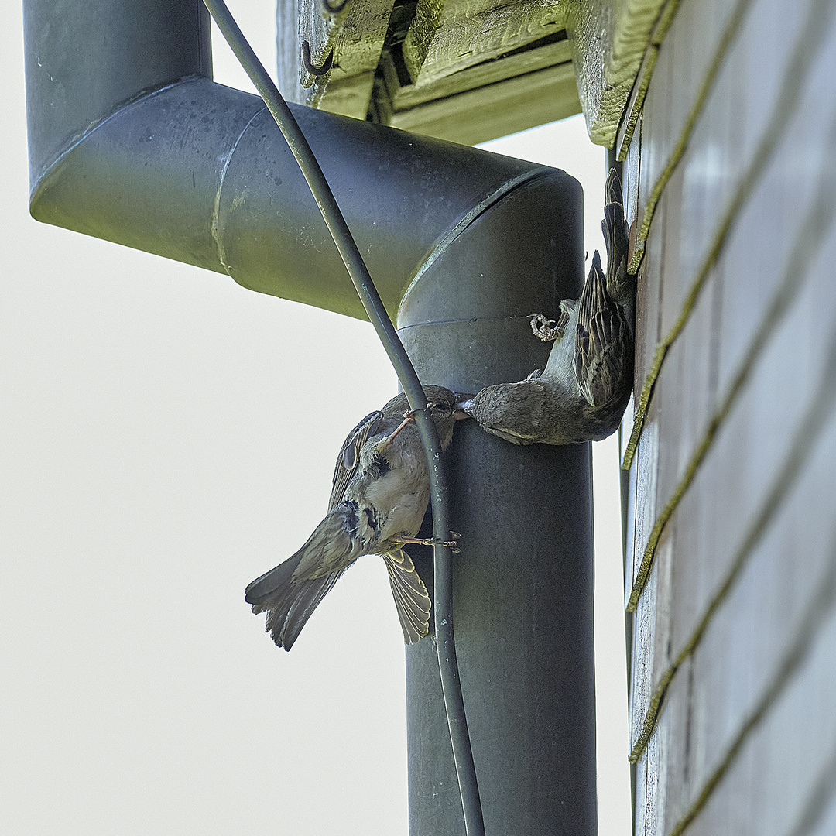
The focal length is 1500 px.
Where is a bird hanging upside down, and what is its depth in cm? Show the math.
Location: (575, 355)
Opposite edges: (532, 443), (618, 177)
Apparent size = √((618 - 532)² + (443 - 177)²) = 280 px
Real size ≈ 12.6 cm
Distance = focal length × real size / apparent size = 1500 × 12.6 / 280 = 67.5 cm
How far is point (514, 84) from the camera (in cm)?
87.5
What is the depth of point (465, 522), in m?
0.688
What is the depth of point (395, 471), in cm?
74.4
